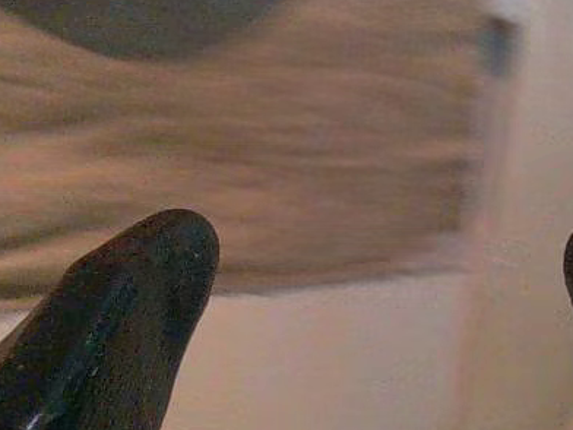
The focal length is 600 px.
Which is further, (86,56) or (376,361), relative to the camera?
(376,361)

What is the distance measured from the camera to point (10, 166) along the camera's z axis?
273 mm

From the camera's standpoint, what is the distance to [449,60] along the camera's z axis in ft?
0.81

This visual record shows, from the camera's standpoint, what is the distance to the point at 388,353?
1.309 ft

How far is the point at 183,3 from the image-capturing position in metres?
0.23

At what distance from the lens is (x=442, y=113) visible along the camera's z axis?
0.27 metres

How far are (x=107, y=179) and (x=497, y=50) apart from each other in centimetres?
18.6

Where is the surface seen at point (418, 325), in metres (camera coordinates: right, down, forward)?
(0.086, 0.071, 0.380)

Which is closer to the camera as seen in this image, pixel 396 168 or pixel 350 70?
pixel 350 70

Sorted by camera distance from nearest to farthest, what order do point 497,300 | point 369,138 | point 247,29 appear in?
point 247,29, point 369,138, point 497,300

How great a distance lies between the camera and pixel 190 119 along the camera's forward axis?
26.1 centimetres

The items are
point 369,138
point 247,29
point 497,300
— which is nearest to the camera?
point 247,29

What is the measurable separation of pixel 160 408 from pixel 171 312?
1.3 centimetres

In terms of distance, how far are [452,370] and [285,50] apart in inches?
10.97

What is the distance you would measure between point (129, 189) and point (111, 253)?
212 mm

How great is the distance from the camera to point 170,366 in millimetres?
87

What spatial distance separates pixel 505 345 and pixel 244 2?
293mm

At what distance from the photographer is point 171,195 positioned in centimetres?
29.1

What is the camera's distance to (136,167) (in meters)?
0.28

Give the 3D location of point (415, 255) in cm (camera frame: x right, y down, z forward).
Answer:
(7.5, 2.3, 33.5)

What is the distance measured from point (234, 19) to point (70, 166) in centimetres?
10.3

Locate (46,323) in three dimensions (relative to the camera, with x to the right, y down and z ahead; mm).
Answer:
(-26, 12, 69)

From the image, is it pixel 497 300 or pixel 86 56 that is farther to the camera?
pixel 497 300
